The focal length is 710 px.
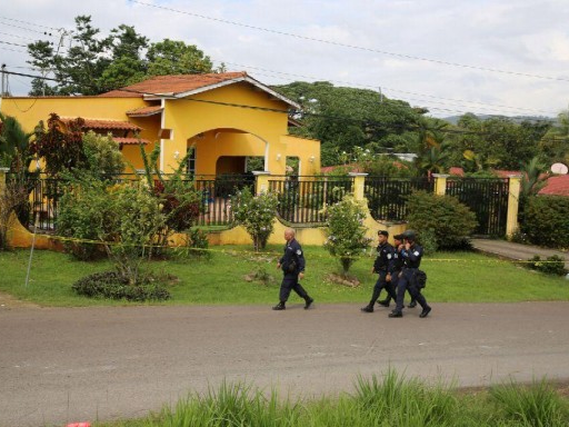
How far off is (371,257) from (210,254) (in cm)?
427

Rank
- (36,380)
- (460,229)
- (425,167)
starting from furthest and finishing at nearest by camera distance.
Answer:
(425,167)
(460,229)
(36,380)

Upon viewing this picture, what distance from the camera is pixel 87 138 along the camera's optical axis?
18538 millimetres

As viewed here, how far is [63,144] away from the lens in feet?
52.4

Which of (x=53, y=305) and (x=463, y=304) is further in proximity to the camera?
(x=463, y=304)

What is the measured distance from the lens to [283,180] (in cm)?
1869

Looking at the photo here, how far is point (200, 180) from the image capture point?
687 inches

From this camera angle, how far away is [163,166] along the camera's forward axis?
2343cm

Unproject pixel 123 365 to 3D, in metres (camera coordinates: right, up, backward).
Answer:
(-1.81, -1.71, -7.98)

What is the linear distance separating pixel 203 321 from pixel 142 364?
8.50 ft

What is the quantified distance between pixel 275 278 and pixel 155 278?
2.56 meters

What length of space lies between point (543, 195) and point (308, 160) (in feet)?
35.6

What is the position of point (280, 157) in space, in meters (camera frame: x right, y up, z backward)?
(-0.15, 2.14, -26.94)

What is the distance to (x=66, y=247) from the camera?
15017 millimetres

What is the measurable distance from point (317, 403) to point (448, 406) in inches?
47.7

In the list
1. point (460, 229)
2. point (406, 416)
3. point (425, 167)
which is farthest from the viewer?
point (425, 167)

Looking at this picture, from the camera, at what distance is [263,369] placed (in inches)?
322

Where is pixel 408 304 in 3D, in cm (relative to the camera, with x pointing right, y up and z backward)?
(237, -174, -1358)

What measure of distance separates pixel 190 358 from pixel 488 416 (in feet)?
11.6

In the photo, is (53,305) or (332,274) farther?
(332,274)

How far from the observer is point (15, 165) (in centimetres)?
1560

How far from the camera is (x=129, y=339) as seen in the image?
918cm

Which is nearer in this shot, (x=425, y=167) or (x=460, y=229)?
(x=460, y=229)
